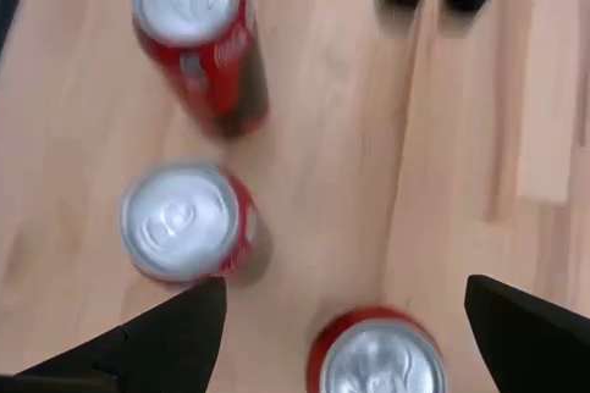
- What direction should the gripper shift laterally to get closer to the canned beverage seen at (187, 215)?
Options: left | right
- left
- Does the can seen at (198, 38) have to move left or right to be centred horizontally in the picture?
Options: right | left
- right
- Should the gripper be moved down or up in the picture so that it moves toward the can seen at (198, 38)?
Options: down | up
- up
- Does a 30 millimetres forward stroke of the gripper carry the fingertips past the canned beverage seen at (187, 215)?
Options: Yes | No
- No
- In the frame, which way do you look from the canned beverage seen at (187, 215) to find the can seen at (198, 38): down or up?
Options: up | down
- up
